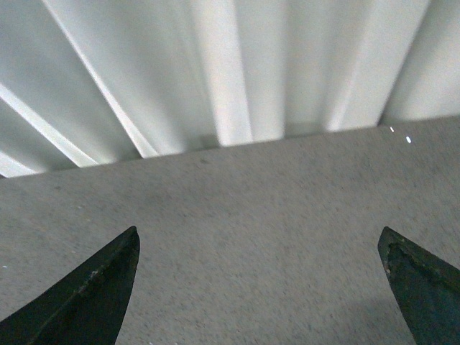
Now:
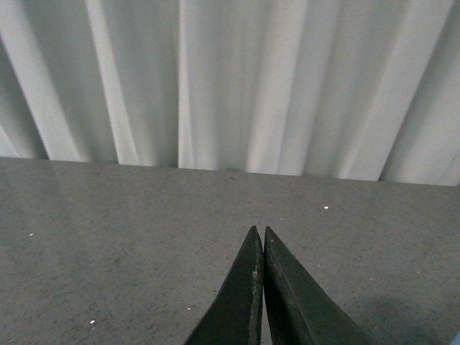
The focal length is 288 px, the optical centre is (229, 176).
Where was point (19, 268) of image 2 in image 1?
out of view
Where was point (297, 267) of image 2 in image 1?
on the gripper
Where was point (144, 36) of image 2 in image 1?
[19, 29]
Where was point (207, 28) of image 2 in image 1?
[95, 9]
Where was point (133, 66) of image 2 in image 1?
[26, 74]
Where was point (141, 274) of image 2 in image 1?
hidden
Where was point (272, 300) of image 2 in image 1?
on the gripper
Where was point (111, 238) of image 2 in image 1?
hidden
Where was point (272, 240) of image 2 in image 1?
on the gripper
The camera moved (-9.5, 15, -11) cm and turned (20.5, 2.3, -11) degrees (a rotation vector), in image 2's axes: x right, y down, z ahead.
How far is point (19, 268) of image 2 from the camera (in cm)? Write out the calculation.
Same point in image 1: out of view, so can't triangulate
Depth by eye ≈ 40.1 cm
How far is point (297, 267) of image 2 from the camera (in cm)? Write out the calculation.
Same point in image 1: it moves with the camera, so can't triangulate
Depth by eye ≈ 7.7 cm
